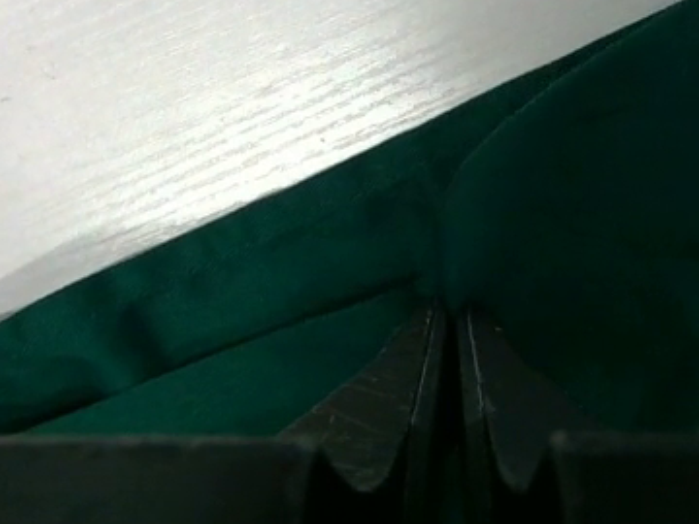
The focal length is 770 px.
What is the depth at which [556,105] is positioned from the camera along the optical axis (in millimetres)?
140

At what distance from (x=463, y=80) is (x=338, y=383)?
68 millimetres

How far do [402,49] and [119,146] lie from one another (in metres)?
0.063

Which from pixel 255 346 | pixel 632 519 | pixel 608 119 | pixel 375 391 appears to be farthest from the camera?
pixel 255 346

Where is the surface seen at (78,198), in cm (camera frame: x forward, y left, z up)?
(16.9, 5.6, 1.4)

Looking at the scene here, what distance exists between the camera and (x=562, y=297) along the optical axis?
0.148 m

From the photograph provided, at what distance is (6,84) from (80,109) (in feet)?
0.054

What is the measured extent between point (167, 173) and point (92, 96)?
0.073ft

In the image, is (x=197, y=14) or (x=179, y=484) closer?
(x=179, y=484)

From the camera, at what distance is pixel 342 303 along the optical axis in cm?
16.2

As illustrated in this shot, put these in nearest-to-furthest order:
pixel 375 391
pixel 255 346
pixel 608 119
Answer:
pixel 375 391 < pixel 608 119 < pixel 255 346

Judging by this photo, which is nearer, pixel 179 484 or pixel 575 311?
pixel 179 484

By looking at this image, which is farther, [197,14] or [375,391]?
[197,14]

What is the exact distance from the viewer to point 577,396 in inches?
6.03

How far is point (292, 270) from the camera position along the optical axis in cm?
16.2

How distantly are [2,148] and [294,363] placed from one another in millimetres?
76

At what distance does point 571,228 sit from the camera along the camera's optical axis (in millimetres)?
144

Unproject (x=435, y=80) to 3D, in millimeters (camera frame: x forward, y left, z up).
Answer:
(150, -17, 36)

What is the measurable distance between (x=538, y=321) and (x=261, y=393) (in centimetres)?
6.0

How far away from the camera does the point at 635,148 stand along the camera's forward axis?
5.49 inches

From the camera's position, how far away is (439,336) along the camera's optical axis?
12.5 centimetres

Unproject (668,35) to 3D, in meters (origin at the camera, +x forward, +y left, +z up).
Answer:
(0.134, -0.059, 0.042)

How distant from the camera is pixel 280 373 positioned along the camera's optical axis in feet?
0.543
